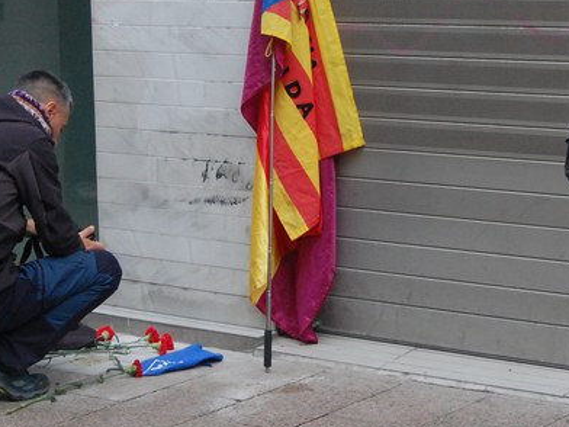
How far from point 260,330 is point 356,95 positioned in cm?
121

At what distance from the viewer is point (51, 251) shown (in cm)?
645

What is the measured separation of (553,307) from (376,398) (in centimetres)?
87

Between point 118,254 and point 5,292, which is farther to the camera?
point 118,254

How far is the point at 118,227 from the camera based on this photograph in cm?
778

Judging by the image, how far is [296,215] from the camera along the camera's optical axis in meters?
6.93

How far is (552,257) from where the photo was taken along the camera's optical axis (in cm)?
646

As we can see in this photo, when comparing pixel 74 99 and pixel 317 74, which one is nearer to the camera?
pixel 317 74

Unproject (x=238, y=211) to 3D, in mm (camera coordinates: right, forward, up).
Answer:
(-217, 7281, 10)

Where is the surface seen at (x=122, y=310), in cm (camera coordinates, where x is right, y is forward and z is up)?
(-82, 776, -49)

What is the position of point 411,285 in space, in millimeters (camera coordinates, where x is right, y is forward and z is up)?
(575, 6920, -326)

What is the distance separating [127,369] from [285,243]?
3.11 ft

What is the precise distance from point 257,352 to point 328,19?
156cm

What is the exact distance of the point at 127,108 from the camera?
25.0 ft

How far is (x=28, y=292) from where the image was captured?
6.28 m

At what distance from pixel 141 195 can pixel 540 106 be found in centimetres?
222

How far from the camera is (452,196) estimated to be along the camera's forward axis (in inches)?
264

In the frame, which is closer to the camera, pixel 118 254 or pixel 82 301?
pixel 82 301

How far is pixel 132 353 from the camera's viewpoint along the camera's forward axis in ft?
23.4

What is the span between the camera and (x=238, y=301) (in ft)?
24.1

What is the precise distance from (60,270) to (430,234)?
1.64 m
